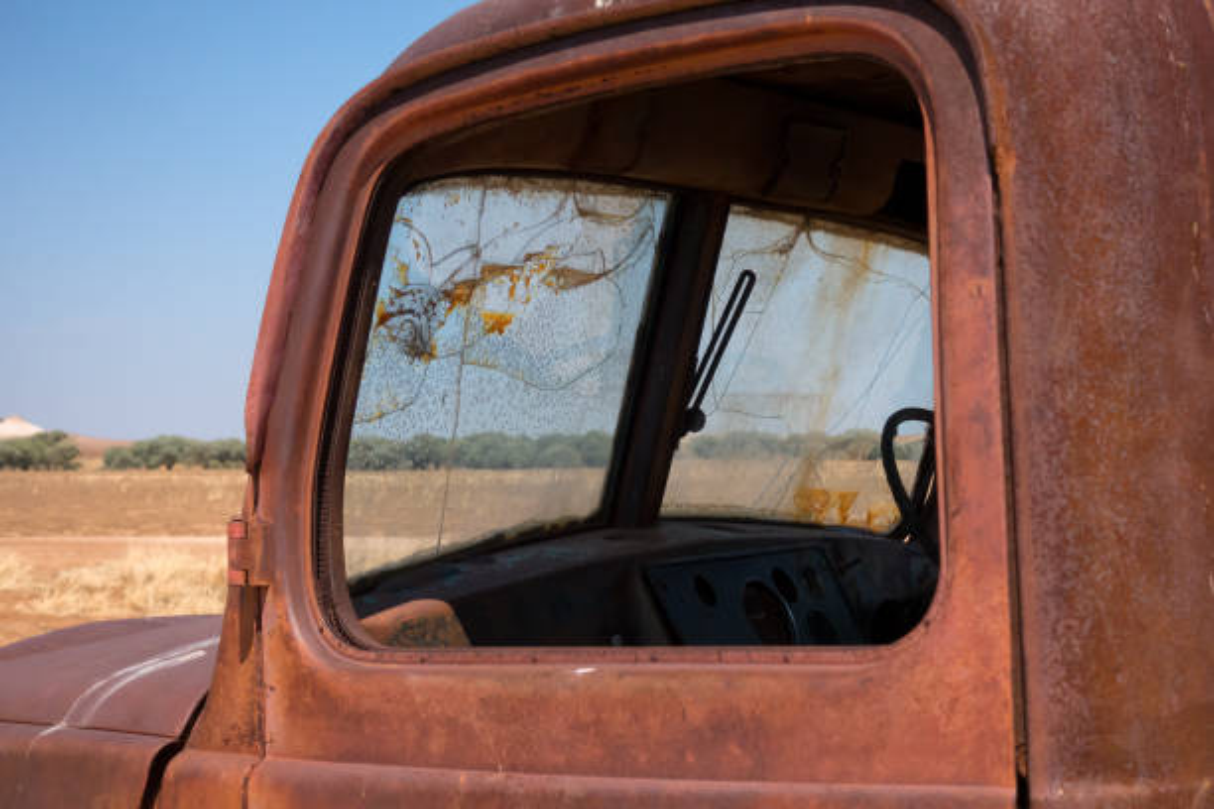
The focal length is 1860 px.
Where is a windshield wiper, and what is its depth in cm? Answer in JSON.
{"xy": [717, 351], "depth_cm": 248.3}
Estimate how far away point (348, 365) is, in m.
1.94
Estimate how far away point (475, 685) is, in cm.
177.0
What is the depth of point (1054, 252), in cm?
160.0
